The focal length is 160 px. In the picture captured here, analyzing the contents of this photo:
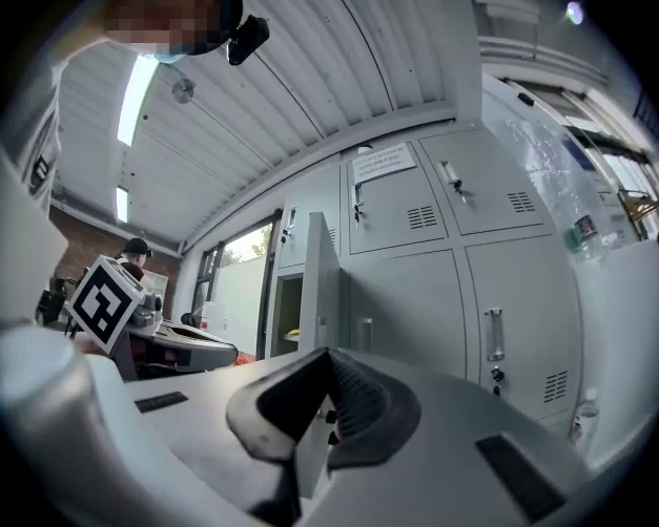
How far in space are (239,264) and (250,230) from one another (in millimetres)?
545

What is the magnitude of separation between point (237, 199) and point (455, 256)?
243.6cm

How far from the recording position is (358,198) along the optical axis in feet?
1.618

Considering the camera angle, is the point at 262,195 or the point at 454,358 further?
the point at 262,195

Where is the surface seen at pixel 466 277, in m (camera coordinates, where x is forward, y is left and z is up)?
(0.278, -0.293, -0.029)

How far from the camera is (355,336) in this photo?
1.181 ft

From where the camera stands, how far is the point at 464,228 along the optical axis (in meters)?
0.308

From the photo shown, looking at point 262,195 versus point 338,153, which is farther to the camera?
point 262,195

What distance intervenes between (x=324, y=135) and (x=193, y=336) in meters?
1.829

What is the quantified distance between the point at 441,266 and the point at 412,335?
0.547ft

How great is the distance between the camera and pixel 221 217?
7.262 ft

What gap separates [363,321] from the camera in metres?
0.363

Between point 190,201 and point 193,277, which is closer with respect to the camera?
point 190,201

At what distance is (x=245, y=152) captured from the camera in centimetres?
145.9

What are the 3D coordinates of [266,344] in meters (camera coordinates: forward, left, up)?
(0.495, 0.220, -0.283)

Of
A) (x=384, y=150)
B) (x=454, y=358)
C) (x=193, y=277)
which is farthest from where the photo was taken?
(x=193, y=277)

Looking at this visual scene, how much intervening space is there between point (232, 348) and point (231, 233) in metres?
2.877

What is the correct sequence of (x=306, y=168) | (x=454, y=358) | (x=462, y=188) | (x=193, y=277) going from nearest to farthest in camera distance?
(x=454, y=358) → (x=462, y=188) → (x=306, y=168) → (x=193, y=277)

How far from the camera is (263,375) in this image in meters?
0.065

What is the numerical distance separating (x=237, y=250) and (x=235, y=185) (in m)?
1.035

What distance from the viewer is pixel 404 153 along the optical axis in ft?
1.511

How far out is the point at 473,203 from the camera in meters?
0.308

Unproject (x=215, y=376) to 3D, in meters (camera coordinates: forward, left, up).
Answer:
(0.056, 0.054, -0.053)
